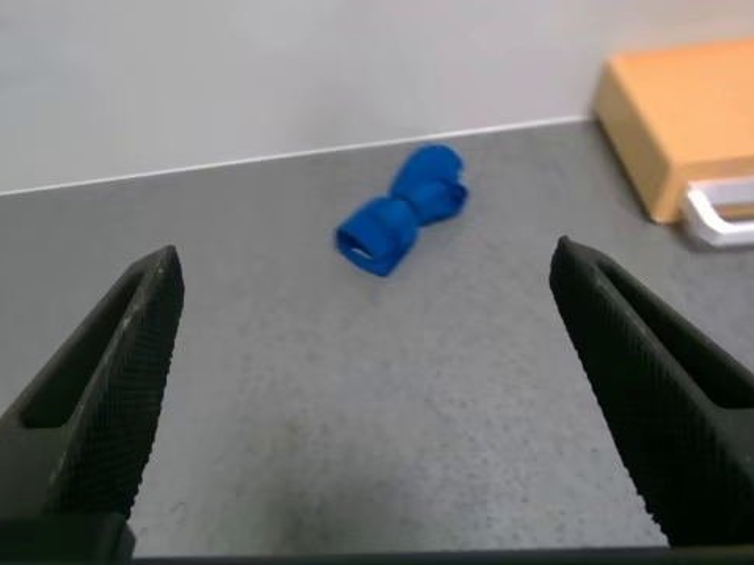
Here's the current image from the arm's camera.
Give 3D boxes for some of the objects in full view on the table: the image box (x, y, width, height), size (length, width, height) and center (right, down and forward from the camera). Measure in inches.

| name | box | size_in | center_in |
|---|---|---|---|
| blue cloth | [336, 146, 132, 130] | [6.4, 2.6, 2.2] | [1.4, -3.1, 22.1] |

